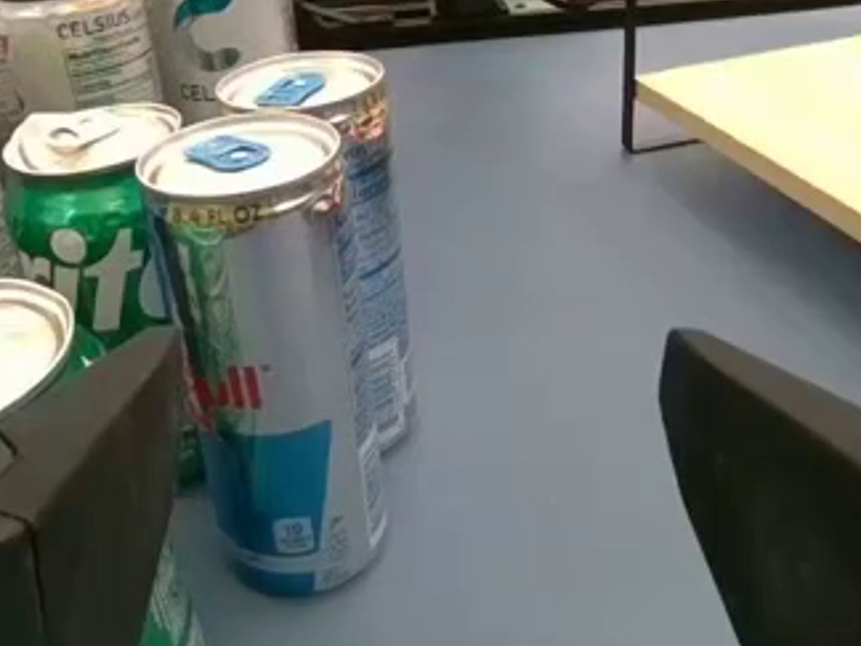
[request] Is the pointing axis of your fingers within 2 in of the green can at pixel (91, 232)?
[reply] No.
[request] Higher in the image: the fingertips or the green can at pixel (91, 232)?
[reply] The green can at pixel (91, 232).
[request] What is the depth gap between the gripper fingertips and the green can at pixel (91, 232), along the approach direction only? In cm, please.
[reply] 13.8
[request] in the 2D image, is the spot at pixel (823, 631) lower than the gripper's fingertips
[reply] Yes.
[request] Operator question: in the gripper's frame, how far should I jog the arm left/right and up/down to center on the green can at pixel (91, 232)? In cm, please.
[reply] 8.7 to the left / 3.5 down
